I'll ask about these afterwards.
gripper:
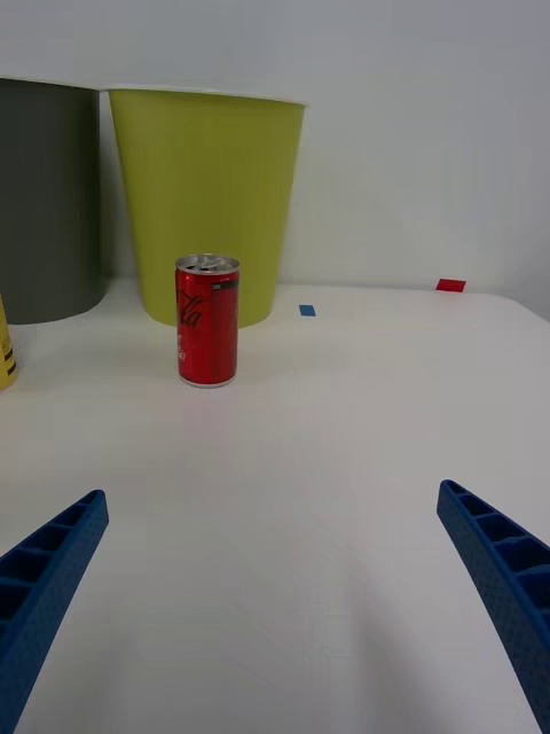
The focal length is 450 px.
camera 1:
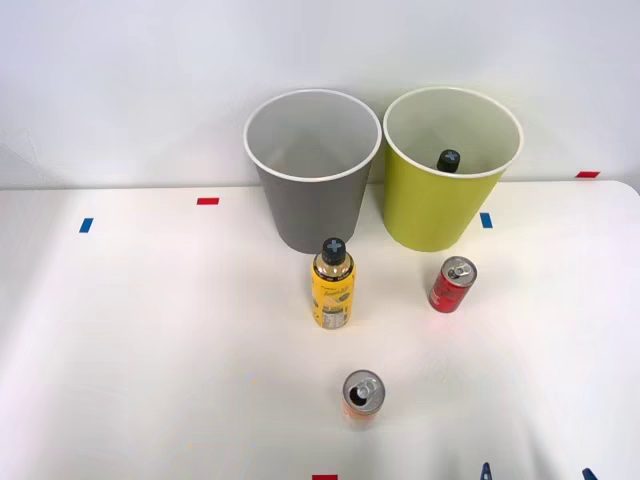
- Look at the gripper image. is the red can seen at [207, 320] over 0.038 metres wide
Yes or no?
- yes
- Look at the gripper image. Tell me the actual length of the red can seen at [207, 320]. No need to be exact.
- 0.11 metres
